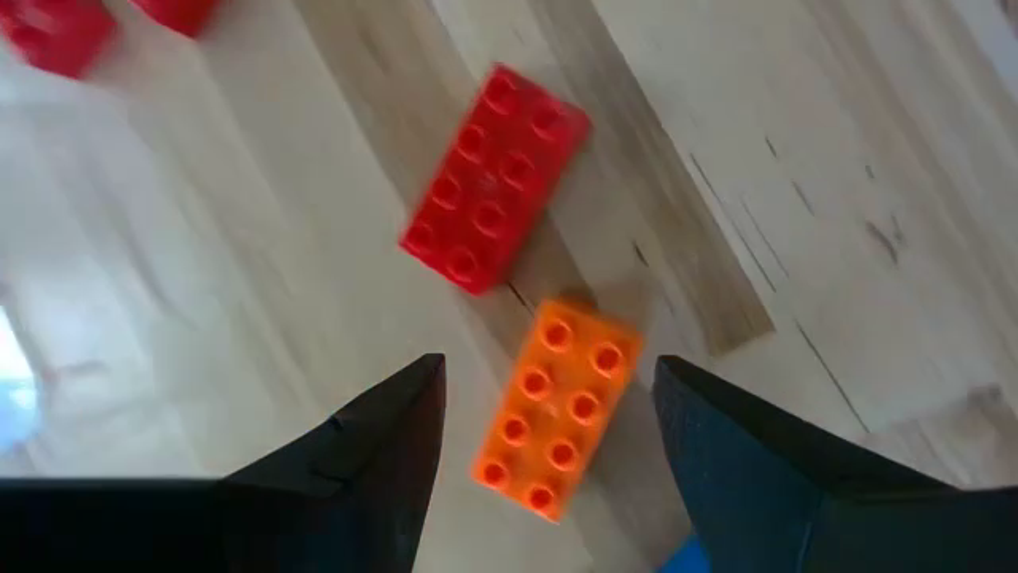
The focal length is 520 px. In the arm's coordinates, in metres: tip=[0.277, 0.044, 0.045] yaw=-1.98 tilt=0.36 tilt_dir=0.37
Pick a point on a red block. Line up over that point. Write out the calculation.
Red block: pixel (525, 129)
Where the gripper would land: (587, 340)
Error right in the image ≈ -0.018 m
Error up in the image ≈ 0.062 m
Image right, in the arm's axes = (cos(yaw), sin(yaw)) = (cos(-1.98), sin(-1.98)) = (-0.398, -0.917)
Image up, in the arm's axes = (-sin(yaw), cos(yaw)) = (0.917, -0.398)
Move = error right × image right + error up × image up = -0.018 × (-0.398, -0.917) + 0.062 × (0.917, -0.398) = (0.064, -0.008) m
New position = tip + move = (0.277, 0.044) + (0.064, -0.008) = (0.341, 0.036) m
Distance to move = √(0.064² + (-0.008)²) = 0.064 m
Already lined up (within 0.02 m)? 0.064 ≥ 0.02, so no
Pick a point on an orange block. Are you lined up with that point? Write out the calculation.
Orange block: pixel (581, 350)
Where the gripper would land: (587, 340)
Error right in the image ≈ -0.002 m
Error up in the image ≈ -0.004 m
Image right, in the arm's axes = (cos(yaw), sin(yaw)) = (cos(-1.98), sin(-1.98)) = (-0.398, -0.917)
Image up, in the arm's axes = (-sin(yaw), cos(yaw)) = (0.917, -0.398)
Move = error right × image right + error up × image up = -0.002 × (-0.398, -0.917) + (-0.004) × (0.917, -0.398) = (-0.003, 0.003) m
New position = tip + move = (0.277, 0.044) + (-0.003, 0.003) = (0.274, 0.047) m
Distance to move = √((-0.003)² + 0.003²) = 0.004 m
Lined up (within 0.02 m)? 0.004 < 0.02, so yes
